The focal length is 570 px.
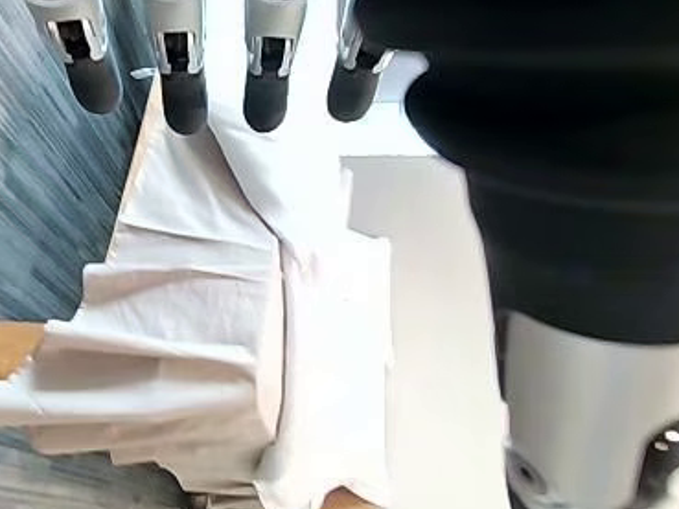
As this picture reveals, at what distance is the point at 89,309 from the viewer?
0.806 metres

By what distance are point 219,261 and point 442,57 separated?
2.637 feet

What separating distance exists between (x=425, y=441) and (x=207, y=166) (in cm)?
145.5

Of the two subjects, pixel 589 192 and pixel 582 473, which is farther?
pixel 582 473

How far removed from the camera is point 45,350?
766mm

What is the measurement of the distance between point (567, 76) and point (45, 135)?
1.138m

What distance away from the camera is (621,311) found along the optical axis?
0.291ft

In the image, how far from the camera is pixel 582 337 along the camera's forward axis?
9.6 cm

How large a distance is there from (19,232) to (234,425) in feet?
1.733

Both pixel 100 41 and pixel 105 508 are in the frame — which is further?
pixel 105 508

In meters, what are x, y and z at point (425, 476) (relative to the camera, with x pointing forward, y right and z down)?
(1.989, 0.279, 0.742)

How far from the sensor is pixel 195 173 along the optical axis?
903 mm

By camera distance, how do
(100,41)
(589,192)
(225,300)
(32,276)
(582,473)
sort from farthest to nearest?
(32,276) > (225,300) > (100,41) > (582,473) > (589,192)

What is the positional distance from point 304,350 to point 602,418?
2.669ft

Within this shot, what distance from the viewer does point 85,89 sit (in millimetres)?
157

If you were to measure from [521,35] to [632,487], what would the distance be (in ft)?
0.312

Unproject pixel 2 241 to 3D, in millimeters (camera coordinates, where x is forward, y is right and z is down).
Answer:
(928, -581, -22)

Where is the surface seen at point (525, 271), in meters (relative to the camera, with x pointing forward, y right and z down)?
(0.092, 0.028, 0.002)

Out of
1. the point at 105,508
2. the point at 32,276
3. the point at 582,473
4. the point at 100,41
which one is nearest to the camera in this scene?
the point at 582,473

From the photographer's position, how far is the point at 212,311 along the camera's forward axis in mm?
823

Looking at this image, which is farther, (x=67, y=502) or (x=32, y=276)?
(x=67, y=502)

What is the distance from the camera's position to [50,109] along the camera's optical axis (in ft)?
3.381

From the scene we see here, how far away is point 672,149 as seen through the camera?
0.068 m
